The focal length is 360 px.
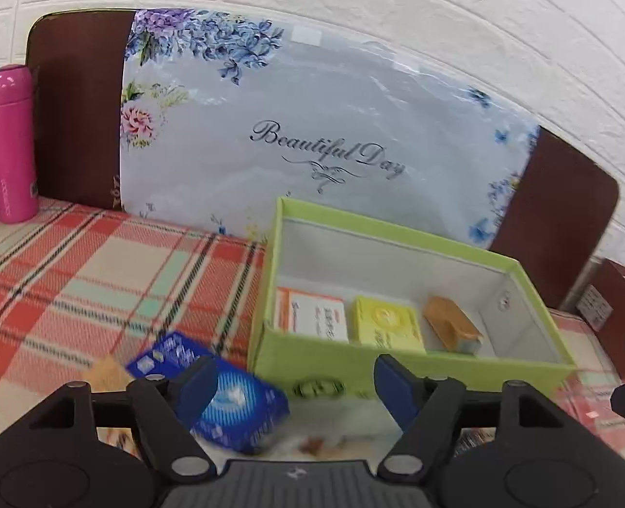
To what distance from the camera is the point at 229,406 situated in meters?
0.203

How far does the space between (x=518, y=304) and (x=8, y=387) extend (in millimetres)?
482

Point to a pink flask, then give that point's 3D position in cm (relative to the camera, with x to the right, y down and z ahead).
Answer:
(12, 144), at (-34.2, -13.3, 29.5)

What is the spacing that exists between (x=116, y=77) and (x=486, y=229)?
0.483 metres

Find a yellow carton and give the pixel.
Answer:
(386, 322)

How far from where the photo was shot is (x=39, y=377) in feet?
0.660

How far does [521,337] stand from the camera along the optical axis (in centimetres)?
32.9

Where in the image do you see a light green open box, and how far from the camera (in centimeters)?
(470, 368), 22.7 centimeters

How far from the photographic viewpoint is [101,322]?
0.864 feet

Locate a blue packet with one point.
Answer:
(227, 400)

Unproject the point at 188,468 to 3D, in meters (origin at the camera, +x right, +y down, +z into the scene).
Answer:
(-0.023, 0.040, 0.056)

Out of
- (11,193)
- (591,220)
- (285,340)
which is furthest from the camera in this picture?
(591,220)

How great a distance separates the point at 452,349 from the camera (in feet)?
1.048

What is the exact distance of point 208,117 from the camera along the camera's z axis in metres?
0.355

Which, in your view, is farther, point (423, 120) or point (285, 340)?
point (423, 120)

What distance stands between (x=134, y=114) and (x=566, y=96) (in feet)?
1.737

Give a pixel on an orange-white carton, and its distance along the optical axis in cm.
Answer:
(313, 316), 31.2 cm

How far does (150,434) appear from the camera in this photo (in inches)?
2.60

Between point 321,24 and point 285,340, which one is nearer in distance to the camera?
point 285,340

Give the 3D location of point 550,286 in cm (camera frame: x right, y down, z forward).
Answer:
(37.8, 4.6, 48.0)

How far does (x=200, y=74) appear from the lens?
33.0 centimetres

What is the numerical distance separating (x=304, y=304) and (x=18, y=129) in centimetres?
38.2

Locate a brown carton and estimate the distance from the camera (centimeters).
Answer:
(451, 327), 33.2 centimeters
